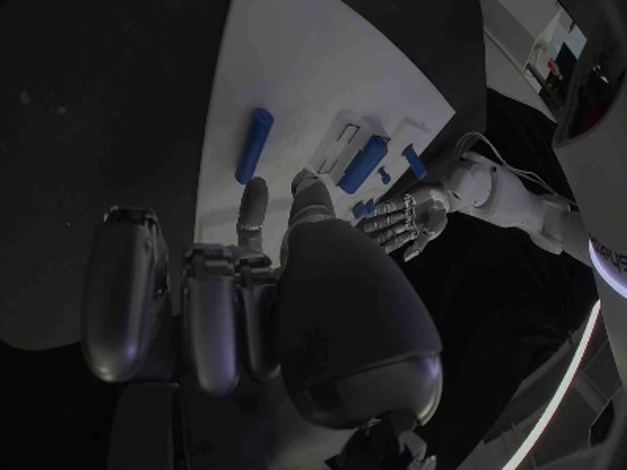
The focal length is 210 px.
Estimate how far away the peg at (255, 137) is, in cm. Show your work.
Actual size ≈ 4.9 cm
Endpoints: (240, 183), (265, 109)
Size in pixels = √((265 − 240)² + (183 − 109)²) = 78 px
Depth = focal length × actual size / size in pixels = 210 × 4.9 / 78 = 13.2 cm
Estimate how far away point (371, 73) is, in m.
0.143
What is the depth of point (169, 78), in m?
0.092
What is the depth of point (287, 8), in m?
0.086
